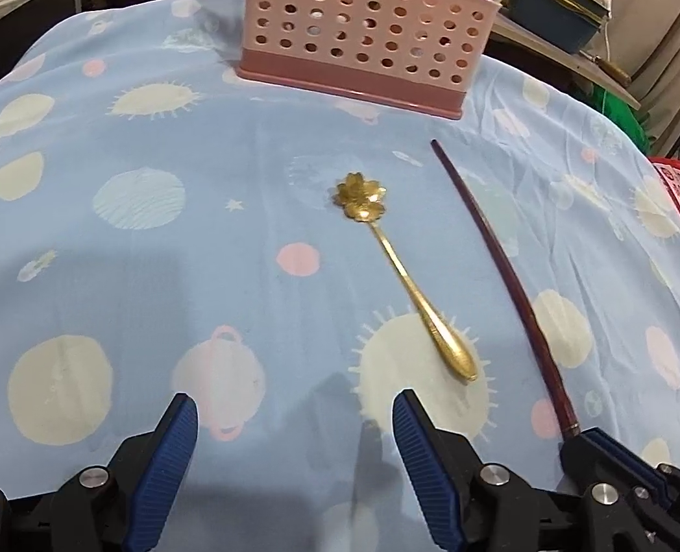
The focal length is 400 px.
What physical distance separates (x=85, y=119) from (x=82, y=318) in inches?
6.08

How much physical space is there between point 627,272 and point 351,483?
25.3cm

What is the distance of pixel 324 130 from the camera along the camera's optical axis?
0.803ft

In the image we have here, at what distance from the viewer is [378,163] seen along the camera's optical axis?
0.238m

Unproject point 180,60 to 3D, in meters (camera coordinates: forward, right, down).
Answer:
(0.279, -0.127, -0.182)

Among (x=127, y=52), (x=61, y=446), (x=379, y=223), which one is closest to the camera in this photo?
(x=61, y=446)

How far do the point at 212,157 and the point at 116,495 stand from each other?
185mm

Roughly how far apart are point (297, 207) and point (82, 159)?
0.421 ft

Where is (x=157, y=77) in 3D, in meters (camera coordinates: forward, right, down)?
(0.253, -0.134, -0.153)

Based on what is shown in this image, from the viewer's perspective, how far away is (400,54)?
26.2 centimetres

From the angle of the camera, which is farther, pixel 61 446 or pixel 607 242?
pixel 607 242

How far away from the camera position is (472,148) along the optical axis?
27.2 cm

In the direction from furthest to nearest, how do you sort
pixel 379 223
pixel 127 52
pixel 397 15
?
pixel 127 52, pixel 397 15, pixel 379 223

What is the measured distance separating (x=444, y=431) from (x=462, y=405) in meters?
0.066

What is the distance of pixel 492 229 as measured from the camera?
228 millimetres

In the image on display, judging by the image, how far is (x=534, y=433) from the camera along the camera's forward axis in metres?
0.156

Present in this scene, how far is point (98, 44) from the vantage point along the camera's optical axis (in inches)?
10.39

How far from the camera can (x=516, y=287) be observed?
20.4cm

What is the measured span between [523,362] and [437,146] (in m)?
0.159

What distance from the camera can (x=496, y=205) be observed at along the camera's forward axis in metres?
0.243

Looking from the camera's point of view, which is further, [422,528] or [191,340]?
[191,340]

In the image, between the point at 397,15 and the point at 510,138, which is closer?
the point at 397,15

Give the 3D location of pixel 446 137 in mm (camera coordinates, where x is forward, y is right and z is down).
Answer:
(272, 79, -100)
